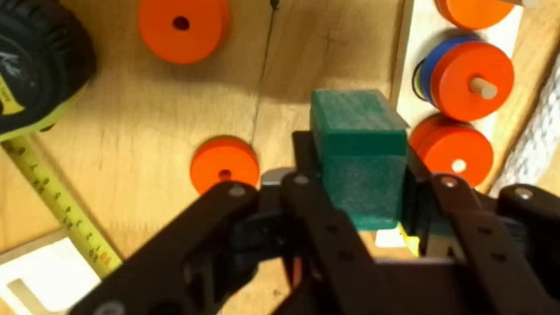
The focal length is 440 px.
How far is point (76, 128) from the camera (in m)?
0.225
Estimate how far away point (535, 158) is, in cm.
23.9
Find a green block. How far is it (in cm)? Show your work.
Position in the image: (361, 179)
Edges: (319, 160), (407, 160)
Size in pixels = 407 - 319 = 88 px
Real size ≈ 2.8 cm
Distance from the camera = focal length * real size / size in pixels = 440 * 2.8 / 88 = 14.0 cm
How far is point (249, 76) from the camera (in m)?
0.222
